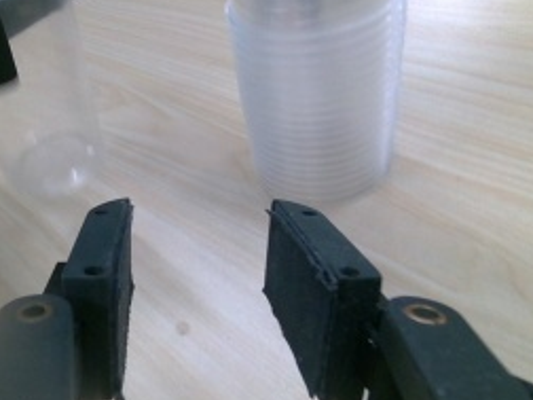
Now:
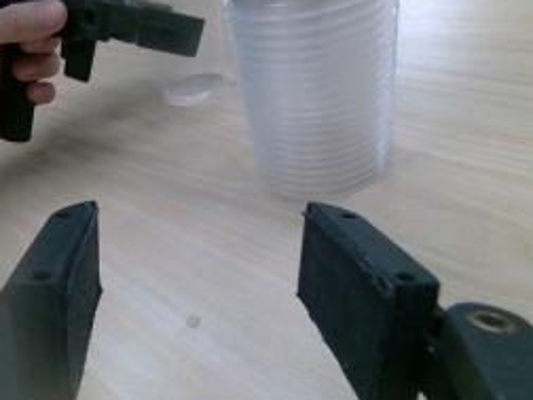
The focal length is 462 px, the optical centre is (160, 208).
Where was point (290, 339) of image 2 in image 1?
[273, 353]
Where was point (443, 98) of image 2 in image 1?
[451, 102]
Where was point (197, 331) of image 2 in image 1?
[186, 337]
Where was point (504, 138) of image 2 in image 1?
[507, 153]
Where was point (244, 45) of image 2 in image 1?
[244, 56]
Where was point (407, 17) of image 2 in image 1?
[426, 4]
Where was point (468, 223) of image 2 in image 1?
[458, 244]
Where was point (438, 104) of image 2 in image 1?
[446, 109]
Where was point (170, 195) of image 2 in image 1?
[169, 192]
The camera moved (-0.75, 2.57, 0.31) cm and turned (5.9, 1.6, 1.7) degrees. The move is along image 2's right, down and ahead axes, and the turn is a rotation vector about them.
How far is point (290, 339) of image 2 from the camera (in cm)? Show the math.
In image 1: (273, 353)
Lens distortion: small
With the camera's turn undone = (273, 353) rotated by (-5.9, -1.6, -1.7) degrees = (269, 403)
Shift in y = 403 - 339 = 64 px
Pixels from centre = 403 - 208 = 195 px
Depth = (focal length · move down - pixels from centre · move ahead) / shift = (462 · 2.57 - 195 · 0.31) / 64 = (1187.34 - 60.45) / 64 = 1126.89 / 64 = 17.6 cm
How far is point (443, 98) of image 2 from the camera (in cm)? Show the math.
In image 1: (451, 102)
Lens distortion: small
With the camera's turn undone = (451, 102) rotated by (-5.9, -1.6, -1.7) degrees = (426, 144)
Shift in y = 144 - 98 = 46 px
Pixels from centre = 144 - 208 = -64 px
Depth = (focal length · move down - pixels from centre · move ahead) / shift = (462 · 2.57 - (-64) · 0.31) / 46 = (1187.34 - (-19.84)) / 46 = 1207.18 / 46 = 26.2 cm
